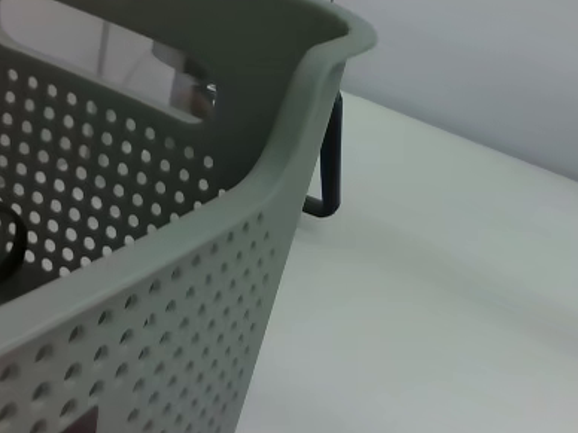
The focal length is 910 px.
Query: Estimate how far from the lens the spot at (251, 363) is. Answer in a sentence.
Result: Relative to the camera, the spot at (251, 363) sits at a depth of 34.0 cm.
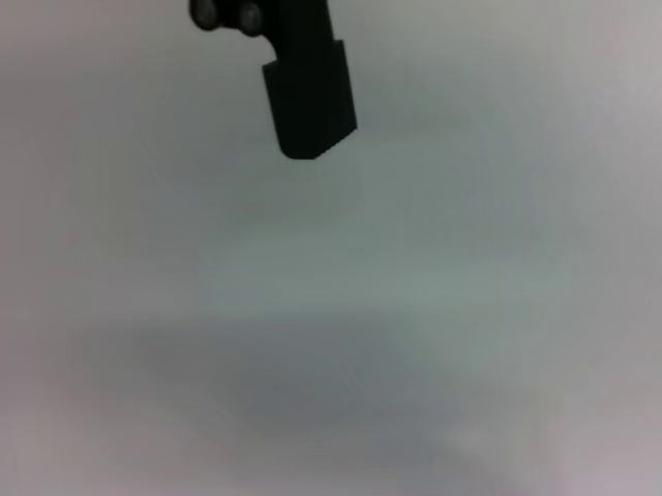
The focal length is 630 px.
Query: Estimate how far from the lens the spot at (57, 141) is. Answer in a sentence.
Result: Relative to the camera, the spot at (57, 141) sits at a depth of 22.3 cm.
